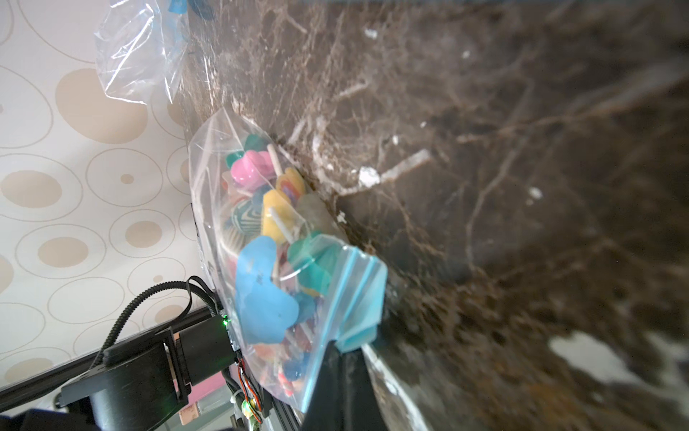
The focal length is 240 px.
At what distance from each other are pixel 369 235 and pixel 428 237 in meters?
0.024

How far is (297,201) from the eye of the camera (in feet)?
0.330

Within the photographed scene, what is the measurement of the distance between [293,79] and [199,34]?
6.66 inches

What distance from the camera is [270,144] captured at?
5.01 inches

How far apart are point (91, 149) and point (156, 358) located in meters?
0.347

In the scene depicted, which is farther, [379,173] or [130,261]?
[130,261]

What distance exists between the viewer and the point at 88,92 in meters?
0.366

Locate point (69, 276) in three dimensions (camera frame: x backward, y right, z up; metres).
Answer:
(-0.438, -0.499, -0.106)

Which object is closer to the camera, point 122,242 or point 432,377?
point 432,377

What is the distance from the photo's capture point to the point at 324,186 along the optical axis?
4.04 inches

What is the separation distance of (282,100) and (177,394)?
1.082 ft

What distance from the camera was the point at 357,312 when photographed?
7.8cm

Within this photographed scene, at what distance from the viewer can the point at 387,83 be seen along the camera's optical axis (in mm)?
67

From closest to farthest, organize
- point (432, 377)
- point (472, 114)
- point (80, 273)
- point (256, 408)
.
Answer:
point (472, 114), point (432, 377), point (256, 408), point (80, 273)

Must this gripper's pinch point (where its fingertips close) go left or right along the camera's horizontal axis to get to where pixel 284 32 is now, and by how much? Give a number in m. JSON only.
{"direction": "left", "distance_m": 0.025}

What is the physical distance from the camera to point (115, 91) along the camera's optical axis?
231 millimetres

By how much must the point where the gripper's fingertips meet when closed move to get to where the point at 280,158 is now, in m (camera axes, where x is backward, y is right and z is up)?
(-0.024, -0.031, 0.076)

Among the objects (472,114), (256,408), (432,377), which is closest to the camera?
(472,114)

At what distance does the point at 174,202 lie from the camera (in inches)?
19.57

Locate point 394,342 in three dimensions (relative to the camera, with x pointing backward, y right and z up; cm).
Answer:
(-8.8, 1.9, -4.4)

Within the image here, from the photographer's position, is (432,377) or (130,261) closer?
(432,377)

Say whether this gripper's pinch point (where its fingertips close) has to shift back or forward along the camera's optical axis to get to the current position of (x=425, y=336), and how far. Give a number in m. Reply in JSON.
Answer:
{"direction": "back", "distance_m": 0.020}

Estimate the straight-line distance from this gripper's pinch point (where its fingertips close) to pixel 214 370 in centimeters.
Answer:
29.5

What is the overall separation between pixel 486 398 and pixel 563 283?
0.122ft

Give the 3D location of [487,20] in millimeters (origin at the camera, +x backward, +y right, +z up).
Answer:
(-46, 28, 35)

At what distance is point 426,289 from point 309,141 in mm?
71

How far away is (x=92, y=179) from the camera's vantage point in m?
0.407
